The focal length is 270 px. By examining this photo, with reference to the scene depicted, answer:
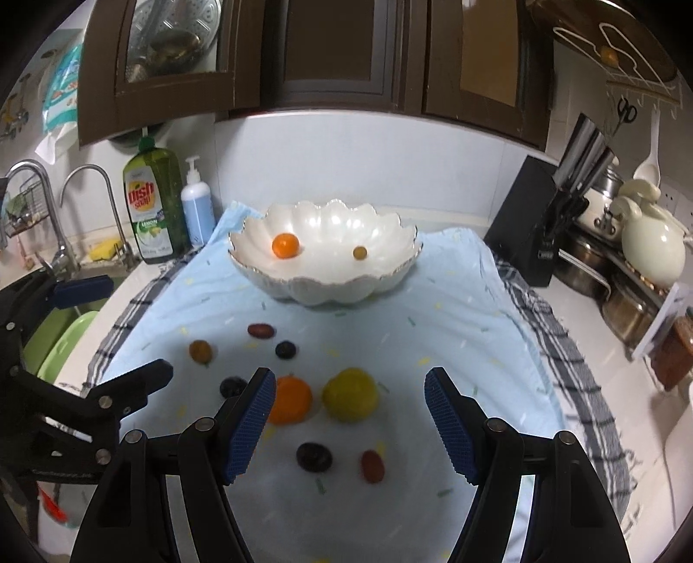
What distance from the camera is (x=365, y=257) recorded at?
436 mm

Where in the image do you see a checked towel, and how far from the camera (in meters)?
(558, 346), 0.300 meters

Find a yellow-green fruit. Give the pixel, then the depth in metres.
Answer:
[350, 400], 0.204 metres

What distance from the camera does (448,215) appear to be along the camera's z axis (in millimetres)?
533

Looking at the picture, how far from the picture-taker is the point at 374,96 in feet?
1.606

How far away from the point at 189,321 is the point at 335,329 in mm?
193

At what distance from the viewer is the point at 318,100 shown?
48.7cm

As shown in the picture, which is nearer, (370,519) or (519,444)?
(519,444)

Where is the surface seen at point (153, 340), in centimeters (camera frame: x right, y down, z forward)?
(-25.0, 5.4, 26.9)

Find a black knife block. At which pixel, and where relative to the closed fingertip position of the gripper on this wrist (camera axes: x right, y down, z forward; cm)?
(524,229), offset (31.1, -15.9, 26.4)

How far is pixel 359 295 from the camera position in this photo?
31.0 centimetres

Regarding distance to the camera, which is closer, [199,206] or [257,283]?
[257,283]

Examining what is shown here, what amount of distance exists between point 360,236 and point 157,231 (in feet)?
1.264

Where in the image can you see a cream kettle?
(649, 242)

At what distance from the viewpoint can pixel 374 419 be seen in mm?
224

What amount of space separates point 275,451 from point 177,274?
1.134 feet

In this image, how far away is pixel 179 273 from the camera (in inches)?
15.31

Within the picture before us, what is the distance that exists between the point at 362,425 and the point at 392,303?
18.1 centimetres

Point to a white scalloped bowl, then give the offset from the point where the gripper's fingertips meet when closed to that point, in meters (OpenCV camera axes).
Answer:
(329, 294), offset (-0.024, -0.040, 0.168)

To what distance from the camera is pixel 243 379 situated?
233mm

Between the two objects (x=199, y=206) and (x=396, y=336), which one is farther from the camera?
(x=199, y=206)

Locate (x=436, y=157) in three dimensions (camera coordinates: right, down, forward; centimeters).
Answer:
(17.1, -27.8, 45.8)
